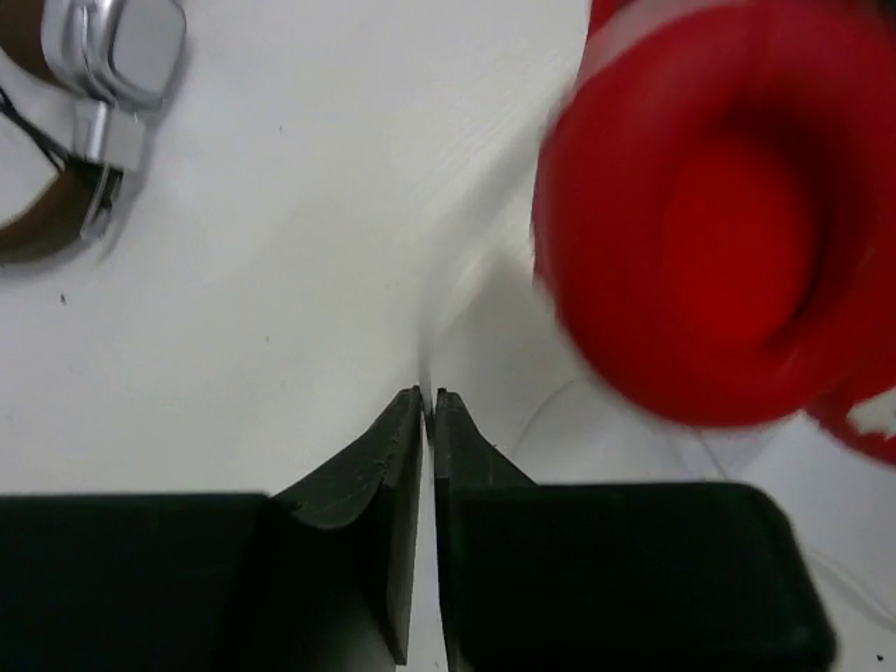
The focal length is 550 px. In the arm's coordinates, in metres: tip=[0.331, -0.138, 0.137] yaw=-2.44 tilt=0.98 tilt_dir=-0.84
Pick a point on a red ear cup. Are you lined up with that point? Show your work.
Red ear cup: pixel (714, 216)
Spot straight below the gripper: (452, 400)
Offset right in the image ≈ 0.059 m
Offset up in the image ≈ 0.035 m
Image right, in the arm's axes = (cos(yaw), sin(yaw)) = (cos(-2.44), sin(-2.44)) = (-0.764, -0.645)
Image up, in the arm's axes = (-sin(yaw), cos(yaw)) = (0.645, -0.764)
Move = offset right × image right + offset up × image up = 0.059 × (-0.764, -0.645) + 0.035 × (0.645, -0.764) = (-0.023, -0.065) m
Target = tip + move = (0.331, -0.138) + (-0.023, -0.065) = (0.308, -0.203) m
Distance to move = √((-0.023)² + (-0.065)²) = 0.069 m
Lined up (within 0.02 m)? 0.069 ≥ 0.02, so no
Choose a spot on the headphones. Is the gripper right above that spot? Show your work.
Headphones: pixel (114, 52)
Spot straight below the gripper: (452, 400)
Offset right in the image ≈ -0.143 m
Offset up in the image ≈ 0.153 m
Image right, in the arm's axes = (cos(yaw), sin(yaw)) = (cos(-2.44), sin(-2.44)) = (-0.764, -0.645)
Image up, in the arm's axes = (-sin(yaw), cos(yaw)) = (0.645, -0.764)
Move = offset right × image right + offset up × image up = -0.143 × (-0.764, -0.645) + 0.153 × (0.645, -0.764) = (0.208, -0.025) m
Target = tip + move = (0.331, -0.138) + (0.208, -0.025) = (0.539, -0.163) m
Distance to move = √(0.208² + (-0.025)²) = 0.209 m
Lined up (within 0.02 m)? 0.209 ≥ 0.02, so no
